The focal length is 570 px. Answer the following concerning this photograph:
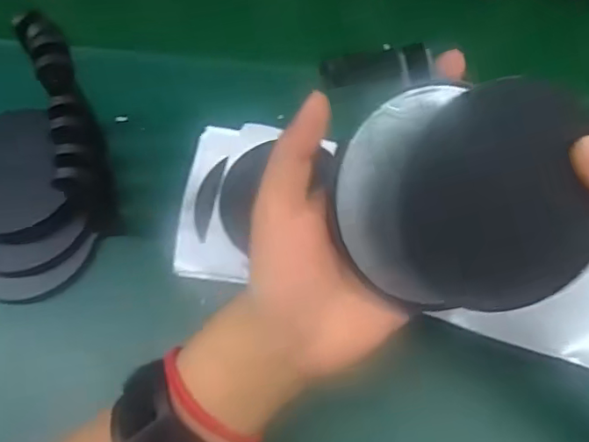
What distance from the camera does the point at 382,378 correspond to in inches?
18.48

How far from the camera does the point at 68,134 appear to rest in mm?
347

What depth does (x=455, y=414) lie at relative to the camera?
45.9cm

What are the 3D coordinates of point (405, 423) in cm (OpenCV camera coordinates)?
(8.7, 15.5, 46.3)

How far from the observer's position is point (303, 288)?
246 millimetres

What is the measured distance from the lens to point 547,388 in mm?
437

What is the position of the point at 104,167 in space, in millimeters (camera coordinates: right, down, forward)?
(-133, -40, 409)

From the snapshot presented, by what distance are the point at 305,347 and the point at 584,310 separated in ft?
0.739

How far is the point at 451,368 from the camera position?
465 mm

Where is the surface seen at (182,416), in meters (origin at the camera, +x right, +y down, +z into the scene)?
(-0.049, 0.085, 0.267)

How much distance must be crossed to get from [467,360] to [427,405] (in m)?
0.047

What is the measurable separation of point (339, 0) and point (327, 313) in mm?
448

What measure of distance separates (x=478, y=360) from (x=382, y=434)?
0.311 feet

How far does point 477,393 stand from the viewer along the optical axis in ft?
1.499

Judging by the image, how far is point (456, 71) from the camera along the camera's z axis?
249 mm

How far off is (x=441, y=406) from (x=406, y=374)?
3.4cm

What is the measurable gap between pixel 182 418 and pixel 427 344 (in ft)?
0.843

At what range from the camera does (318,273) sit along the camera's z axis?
248 mm
